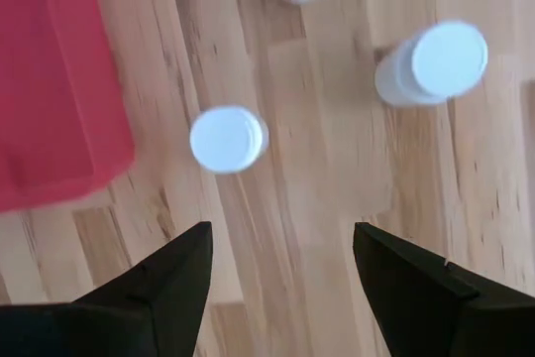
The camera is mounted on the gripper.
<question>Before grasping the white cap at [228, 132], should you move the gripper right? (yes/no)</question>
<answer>No</answer>
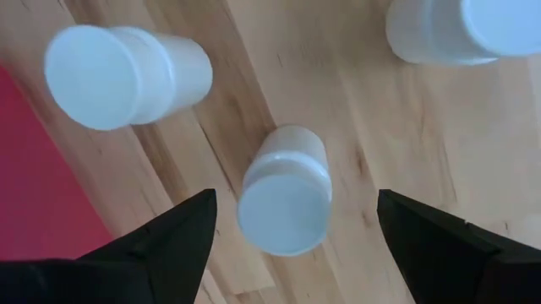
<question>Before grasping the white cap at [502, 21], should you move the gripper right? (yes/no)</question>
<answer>Yes</answer>
